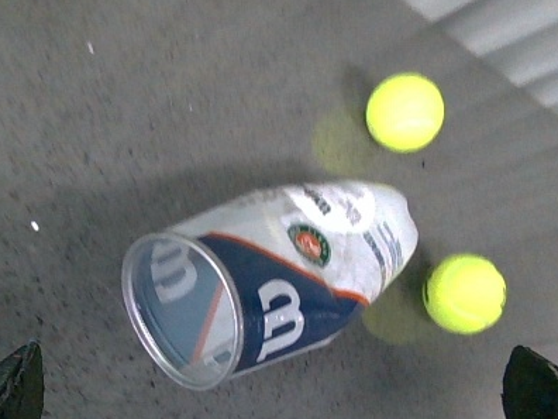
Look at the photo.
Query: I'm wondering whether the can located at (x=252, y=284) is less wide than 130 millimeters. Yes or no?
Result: yes
